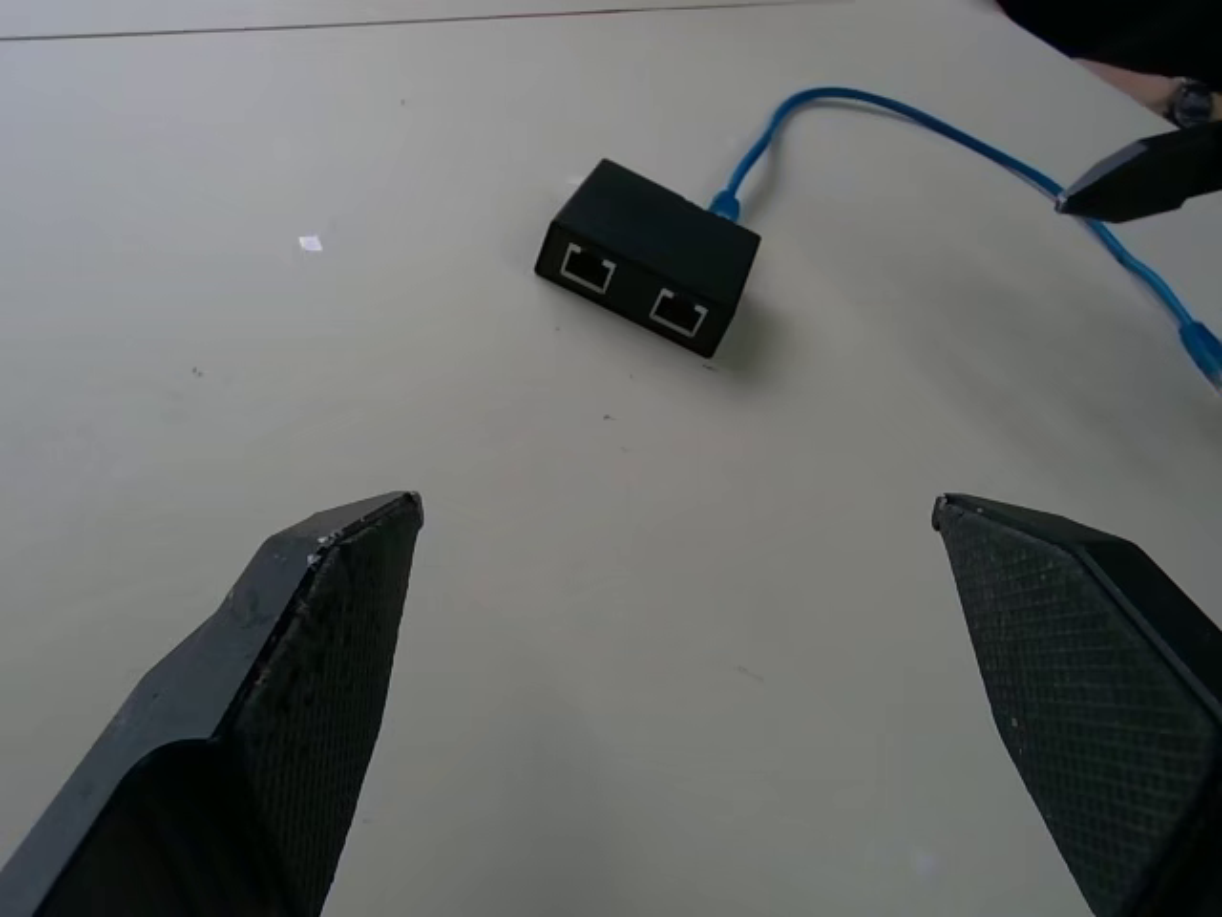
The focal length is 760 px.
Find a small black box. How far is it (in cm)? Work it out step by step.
Location: (663, 262)
Edge pixels: (560, 210), (738, 298)
Size in pixels = √((738 − 560)² + (298 − 210)²) = 199 px
True size ≈ 5.6 cm
Depth = focal length × true size / size in pixels = 760 × 5.6 / 199 = 21.4 cm
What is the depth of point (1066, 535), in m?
0.077
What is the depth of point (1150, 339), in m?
0.320
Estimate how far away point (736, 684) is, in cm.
14.9
